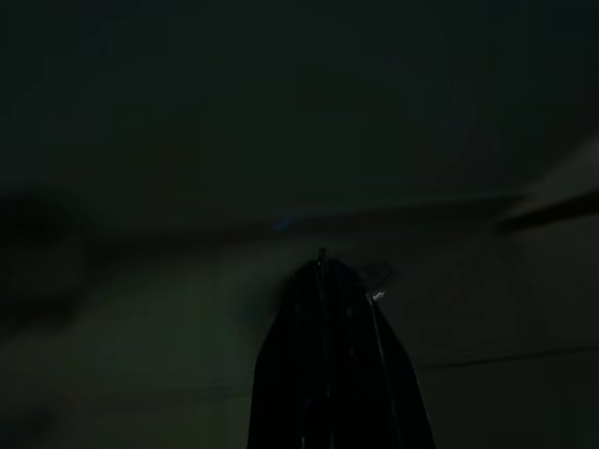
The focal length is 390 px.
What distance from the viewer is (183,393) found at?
0.801 metres

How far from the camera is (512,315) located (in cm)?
86.6

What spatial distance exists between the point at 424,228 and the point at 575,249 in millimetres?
366

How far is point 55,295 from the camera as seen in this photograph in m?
0.837

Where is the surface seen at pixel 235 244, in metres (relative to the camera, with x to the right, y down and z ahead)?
(-0.147, 0.046, 0.892)

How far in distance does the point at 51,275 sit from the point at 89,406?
0.940 feet

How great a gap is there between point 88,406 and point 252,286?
41.9 centimetres

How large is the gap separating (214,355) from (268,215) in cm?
31.8

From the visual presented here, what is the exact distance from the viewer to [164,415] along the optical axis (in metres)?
0.791

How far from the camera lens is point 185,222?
80.7cm

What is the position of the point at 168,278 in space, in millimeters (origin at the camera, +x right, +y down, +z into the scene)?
(-291, 121, 859)

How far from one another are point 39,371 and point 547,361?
1.095 metres

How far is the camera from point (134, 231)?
81.9 cm

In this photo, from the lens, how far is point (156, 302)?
2.765 ft

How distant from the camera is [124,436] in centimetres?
77.9

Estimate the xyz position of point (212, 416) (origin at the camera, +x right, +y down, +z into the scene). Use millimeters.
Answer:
(-179, 397, 792)

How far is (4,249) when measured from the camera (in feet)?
2.480

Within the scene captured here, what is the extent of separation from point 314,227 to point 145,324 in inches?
16.98
